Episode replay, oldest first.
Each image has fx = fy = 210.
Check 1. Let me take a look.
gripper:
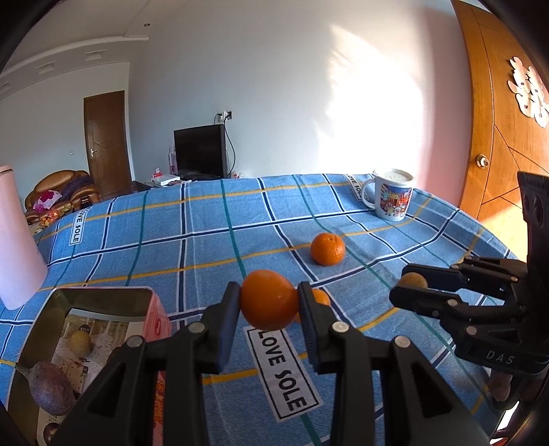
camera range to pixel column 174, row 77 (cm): 174.5
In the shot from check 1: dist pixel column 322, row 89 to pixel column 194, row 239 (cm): 117.7
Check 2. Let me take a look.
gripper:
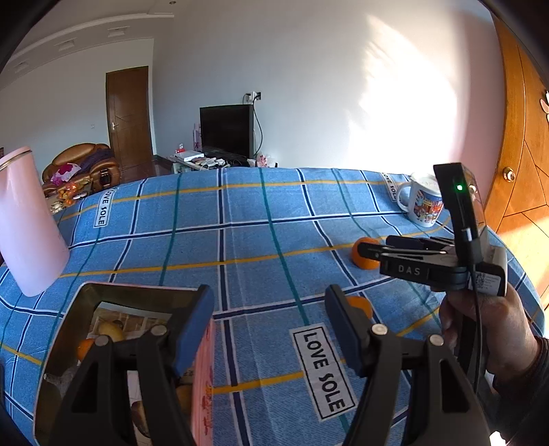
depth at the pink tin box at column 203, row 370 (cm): 12.0
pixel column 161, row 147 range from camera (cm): 338.7
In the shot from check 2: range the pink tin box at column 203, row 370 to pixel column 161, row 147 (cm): 422.0
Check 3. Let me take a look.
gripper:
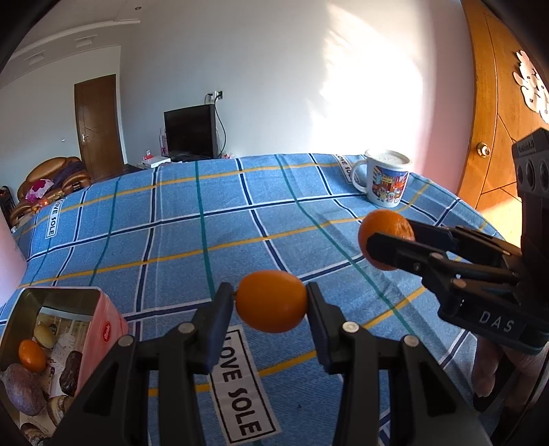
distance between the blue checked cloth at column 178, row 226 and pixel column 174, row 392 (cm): 26.5
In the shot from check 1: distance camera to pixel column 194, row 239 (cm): 31.7
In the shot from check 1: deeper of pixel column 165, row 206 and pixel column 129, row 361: pixel column 165, row 206
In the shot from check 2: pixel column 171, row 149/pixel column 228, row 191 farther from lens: pixel column 171, row 149
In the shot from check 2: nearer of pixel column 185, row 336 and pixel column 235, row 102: pixel column 185, row 336
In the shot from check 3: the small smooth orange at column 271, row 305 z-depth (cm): 9.8
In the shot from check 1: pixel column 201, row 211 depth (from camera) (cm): 35.6
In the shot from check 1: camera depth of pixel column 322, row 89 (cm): 98.8
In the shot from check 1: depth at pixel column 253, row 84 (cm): 125.0
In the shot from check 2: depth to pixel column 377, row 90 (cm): 82.4
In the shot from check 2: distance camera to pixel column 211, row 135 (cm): 177.5
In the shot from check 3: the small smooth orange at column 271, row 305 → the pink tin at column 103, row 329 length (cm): 13.1
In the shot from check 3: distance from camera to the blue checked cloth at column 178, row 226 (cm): 28.2
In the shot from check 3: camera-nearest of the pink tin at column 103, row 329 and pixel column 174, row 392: pixel column 174, row 392
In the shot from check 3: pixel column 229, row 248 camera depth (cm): 25.0
